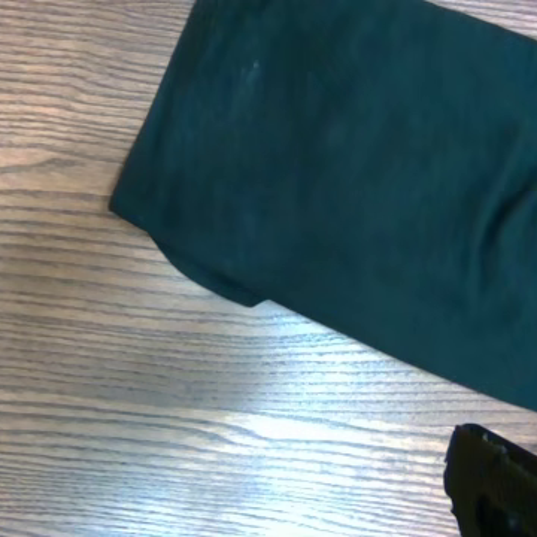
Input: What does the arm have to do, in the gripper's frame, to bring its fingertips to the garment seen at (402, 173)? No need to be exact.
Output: Head 9 cm right, 1 cm up and 18 cm forward.
